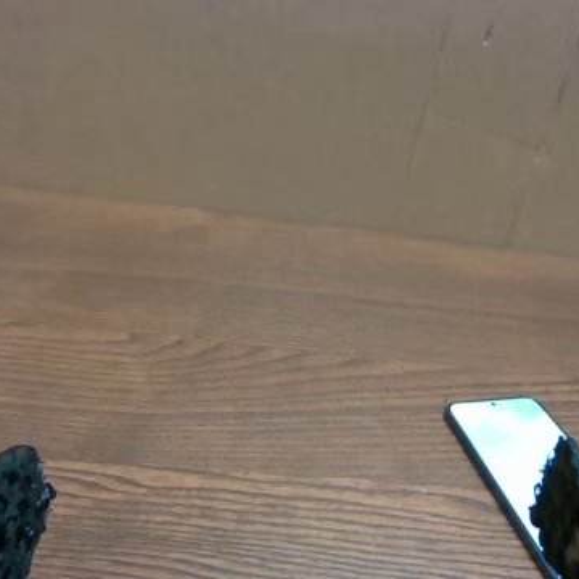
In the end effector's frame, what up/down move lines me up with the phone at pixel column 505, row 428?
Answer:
For the arm to point straight at the phone at pixel column 505, row 428, its up/down shift in the tool frame is 163 millimetres down.
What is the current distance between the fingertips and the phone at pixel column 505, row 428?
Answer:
Right now, the phone at pixel column 505, row 428 is 292 millimetres from the gripper tips.
